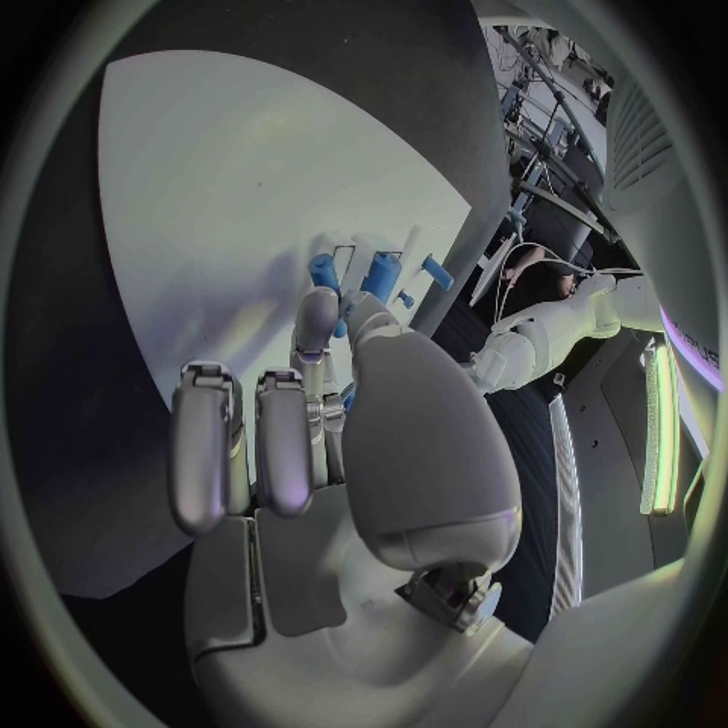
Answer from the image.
Q1. Let me know the depth of the surface at <293, 252>. Measure in centimetres. Number only.
A1. 11.0

Q2. Would you say the surface at <222, 335> is behind the surface at <487, 375>, depth-wise, from the camera's view?
A2. No.

Q3. How far apart, point to point, are the surface at <293, 252> and the surface at <358, 150>? Measure in centimetres. Number only.
A3. 6.2

Q4. Please tell me the depth of the surface at <511, 354> as seen from the camera. Measure in centimetres. Number only.
A4. 30.4

